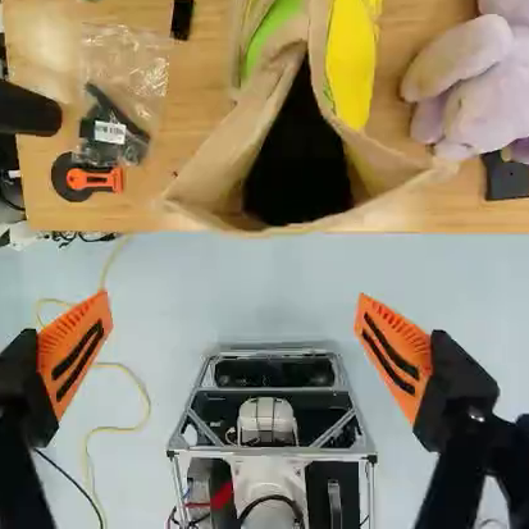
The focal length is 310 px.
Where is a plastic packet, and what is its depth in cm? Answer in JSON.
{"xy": [124, 62], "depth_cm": 50.7}
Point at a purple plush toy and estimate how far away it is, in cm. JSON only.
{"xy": [500, 81], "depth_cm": 30.4}
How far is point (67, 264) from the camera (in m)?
1.341
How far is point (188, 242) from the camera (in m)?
1.255
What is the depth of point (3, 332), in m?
1.445
